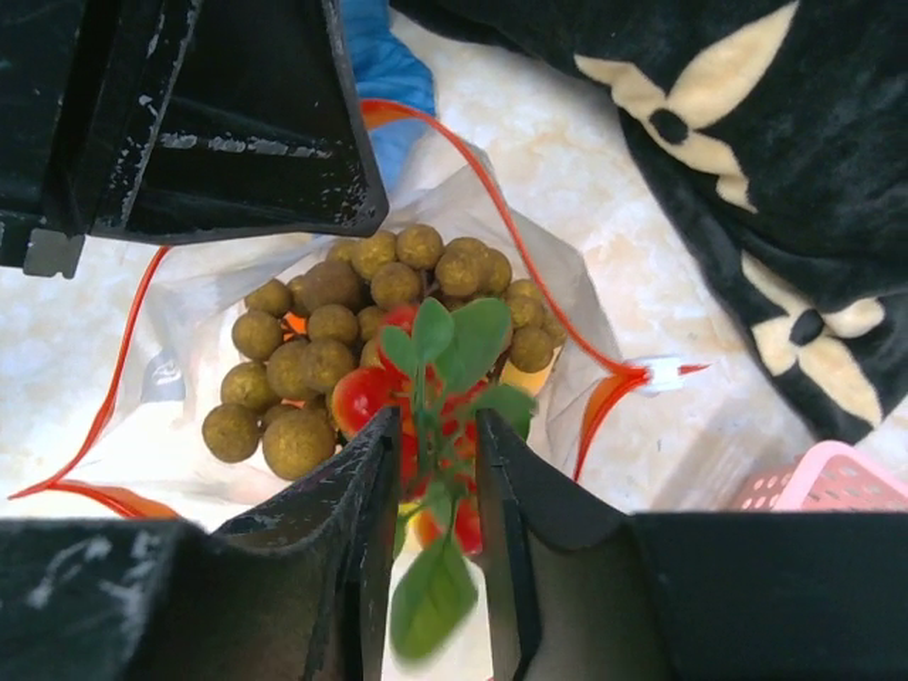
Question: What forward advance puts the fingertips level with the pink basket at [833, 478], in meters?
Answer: Approx. 0.059 m

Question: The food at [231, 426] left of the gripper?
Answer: Yes

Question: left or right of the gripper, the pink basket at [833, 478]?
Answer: Right

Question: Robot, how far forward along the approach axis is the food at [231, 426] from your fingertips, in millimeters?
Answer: Approx. 36 mm

